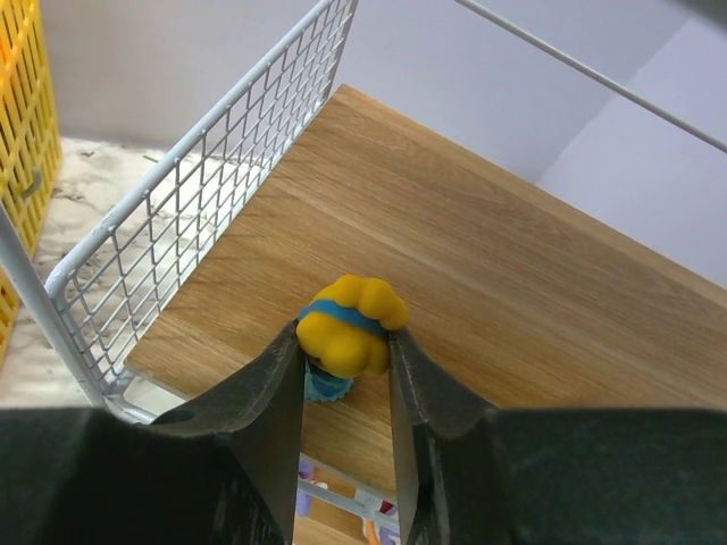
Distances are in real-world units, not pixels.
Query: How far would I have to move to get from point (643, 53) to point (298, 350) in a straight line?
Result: Around 55.5 centimetres
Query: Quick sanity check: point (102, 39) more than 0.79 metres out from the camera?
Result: No
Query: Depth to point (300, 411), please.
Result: Around 12.6 centimetres
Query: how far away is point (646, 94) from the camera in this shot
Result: Around 49.8 centimetres
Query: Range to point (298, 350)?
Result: Around 12.4 centimetres
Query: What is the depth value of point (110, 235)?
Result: Around 9.9 centimetres
